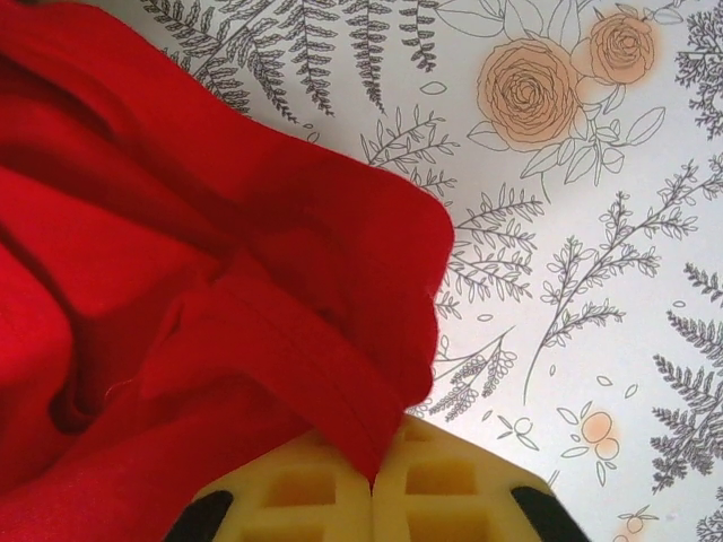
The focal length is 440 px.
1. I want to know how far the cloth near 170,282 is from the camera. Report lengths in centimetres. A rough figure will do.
about 14 centimetres
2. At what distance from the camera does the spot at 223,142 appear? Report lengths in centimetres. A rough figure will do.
about 14 centimetres
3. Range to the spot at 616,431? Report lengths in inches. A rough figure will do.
about 7 inches
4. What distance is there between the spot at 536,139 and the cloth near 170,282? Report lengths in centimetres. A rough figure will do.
about 14 centimetres
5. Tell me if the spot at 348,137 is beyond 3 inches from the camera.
yes
